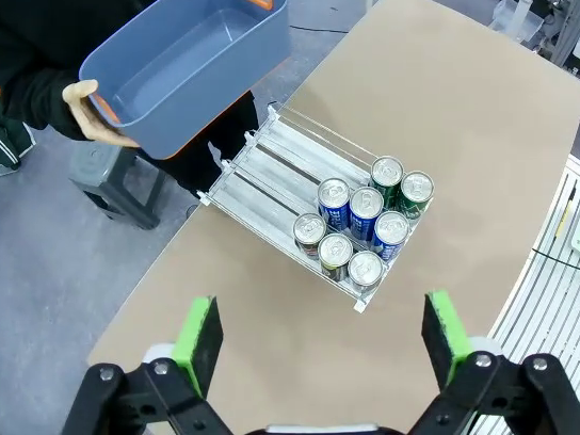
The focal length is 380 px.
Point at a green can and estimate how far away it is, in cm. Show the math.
Position in the image: (417, 189)
Endpoints: (400, 187), (427, 202)
Apparent size = √((427 - 400)² + (202 - 187)²) = 31 px
Real size ≈ 4.8 cm
Distance = focal length × real size / apparent size = 380 × 4.8 / 31 = 58.8 cm
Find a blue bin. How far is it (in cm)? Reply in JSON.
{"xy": [191, 53], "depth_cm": 57.0}
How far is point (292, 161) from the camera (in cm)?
75.9
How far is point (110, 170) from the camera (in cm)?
133.4
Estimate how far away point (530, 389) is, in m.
0.09
